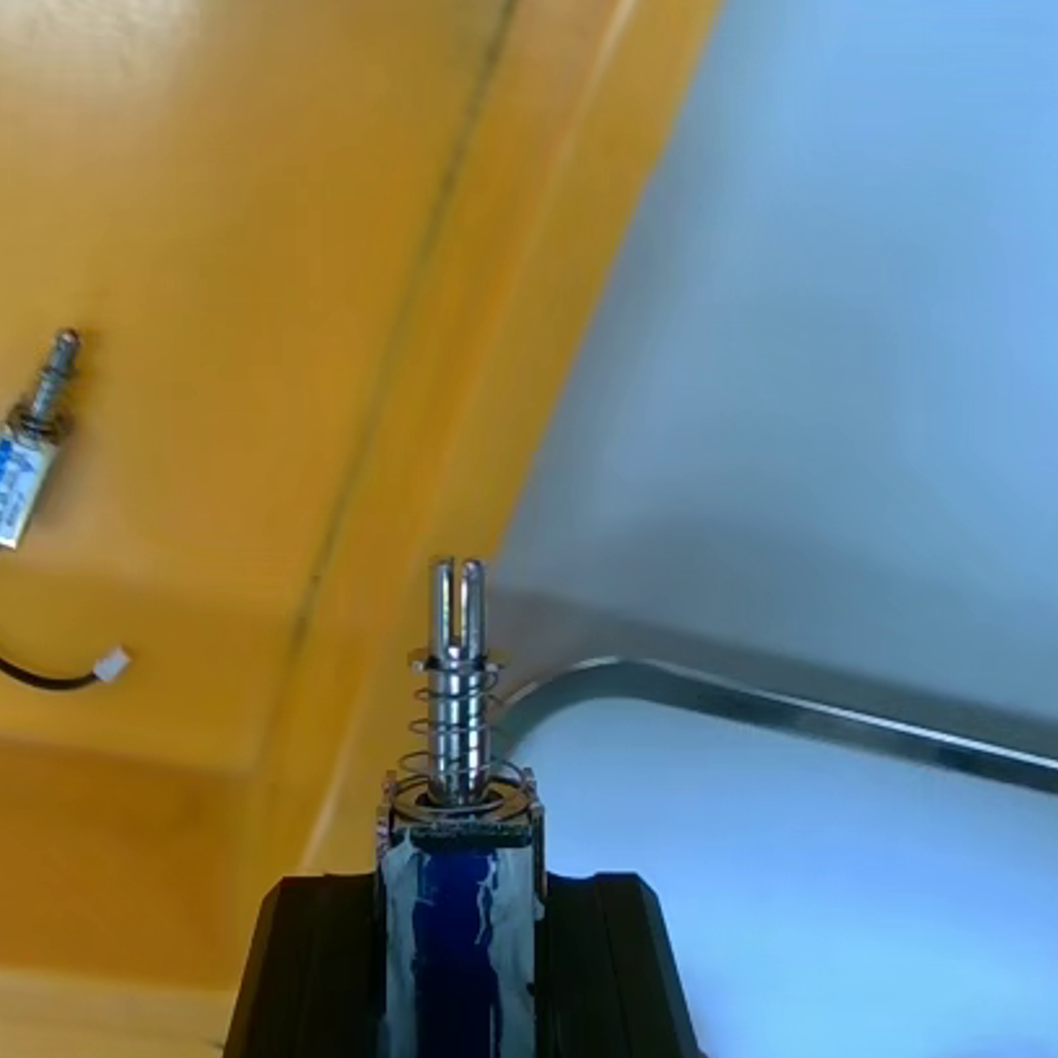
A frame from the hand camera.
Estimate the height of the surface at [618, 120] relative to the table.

Its height is 0.069 m.

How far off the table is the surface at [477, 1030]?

Its height is 0.171 m.

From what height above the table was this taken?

It's 0.236 m up.

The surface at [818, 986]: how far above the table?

It's 0.000 m up.

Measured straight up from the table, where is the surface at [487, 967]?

Its height is 0.169 m.

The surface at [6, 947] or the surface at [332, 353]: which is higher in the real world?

It's the surface at [6, 947].

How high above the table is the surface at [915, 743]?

It's 0.030 m up.

